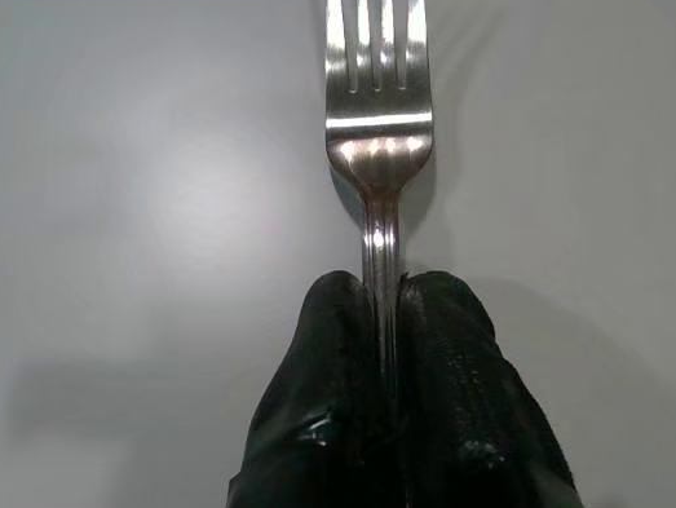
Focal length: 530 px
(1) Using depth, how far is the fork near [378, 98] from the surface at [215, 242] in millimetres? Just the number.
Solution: 48
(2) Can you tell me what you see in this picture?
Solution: My two dark gripper fingers are on either side of the handle of a shiny metal fork, with a plain pale grey surface behind it.
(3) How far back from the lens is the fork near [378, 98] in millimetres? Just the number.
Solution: 113
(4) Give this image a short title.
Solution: Fork between black gripper fingers
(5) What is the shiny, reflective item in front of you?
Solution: A metal fork
